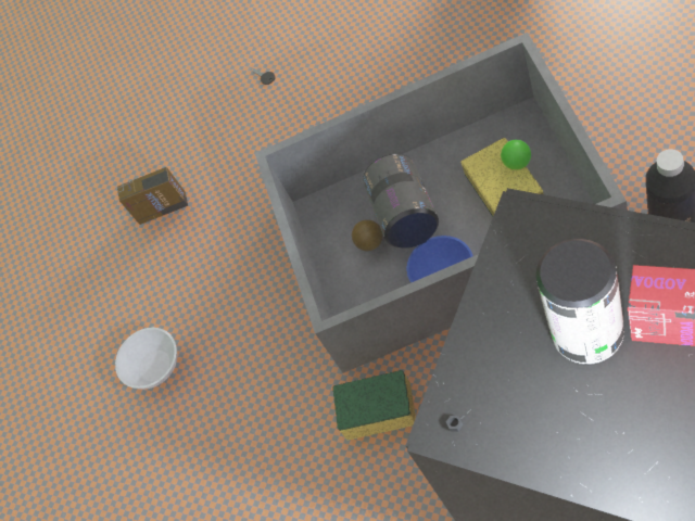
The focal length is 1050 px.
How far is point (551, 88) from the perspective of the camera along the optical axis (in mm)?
1342

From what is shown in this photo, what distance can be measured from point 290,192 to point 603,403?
677mm

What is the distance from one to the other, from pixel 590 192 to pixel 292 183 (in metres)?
0.411

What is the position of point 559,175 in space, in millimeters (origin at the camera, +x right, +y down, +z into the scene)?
(286, -115, 1413)

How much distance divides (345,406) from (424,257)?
23.4cm

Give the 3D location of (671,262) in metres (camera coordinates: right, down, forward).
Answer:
(0.305, 0.002, 0.987)

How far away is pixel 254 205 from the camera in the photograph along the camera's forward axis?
1537mm

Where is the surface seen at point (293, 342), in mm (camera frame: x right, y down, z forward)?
(-72, 110, 1405)

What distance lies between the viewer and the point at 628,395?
93.6 centimetres

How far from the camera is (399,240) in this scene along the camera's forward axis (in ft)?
4.473

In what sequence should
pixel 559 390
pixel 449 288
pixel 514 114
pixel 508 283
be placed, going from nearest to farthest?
pixel 559 390 → pixel 508 283 → pixel 449 288 → pixel 514 114

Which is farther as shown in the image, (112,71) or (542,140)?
(112,71)

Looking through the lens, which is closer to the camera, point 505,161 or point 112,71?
point 505,161

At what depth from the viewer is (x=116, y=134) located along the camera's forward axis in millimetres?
1687

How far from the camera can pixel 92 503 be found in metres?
1.371

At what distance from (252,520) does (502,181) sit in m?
0.543

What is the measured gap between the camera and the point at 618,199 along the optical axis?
1.236 m

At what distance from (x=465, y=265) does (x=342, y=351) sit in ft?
0.633

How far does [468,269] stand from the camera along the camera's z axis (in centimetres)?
124.9

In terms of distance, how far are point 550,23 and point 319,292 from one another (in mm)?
545

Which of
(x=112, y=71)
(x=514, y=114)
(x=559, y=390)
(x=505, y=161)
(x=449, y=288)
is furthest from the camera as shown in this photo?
(x=112, y=71)

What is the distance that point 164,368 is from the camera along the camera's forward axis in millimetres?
1437

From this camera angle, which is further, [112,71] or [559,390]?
[112,71]
